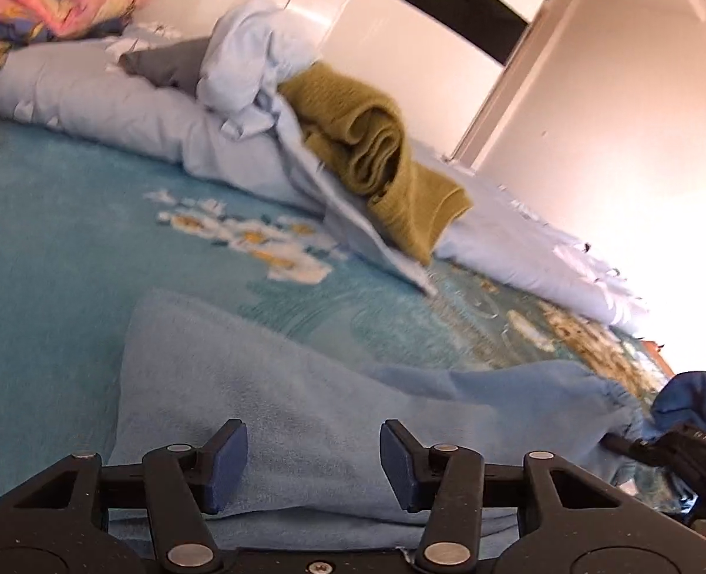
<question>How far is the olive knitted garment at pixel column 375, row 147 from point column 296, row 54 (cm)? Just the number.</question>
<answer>16.5</answer>
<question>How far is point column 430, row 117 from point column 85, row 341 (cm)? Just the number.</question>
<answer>199.2</answer>
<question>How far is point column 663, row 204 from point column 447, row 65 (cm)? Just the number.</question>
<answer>149.1</answer>
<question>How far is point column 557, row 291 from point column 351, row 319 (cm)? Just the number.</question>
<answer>51.2</answer>
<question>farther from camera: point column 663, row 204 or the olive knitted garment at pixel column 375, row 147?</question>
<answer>point column 663, row 204</answer>
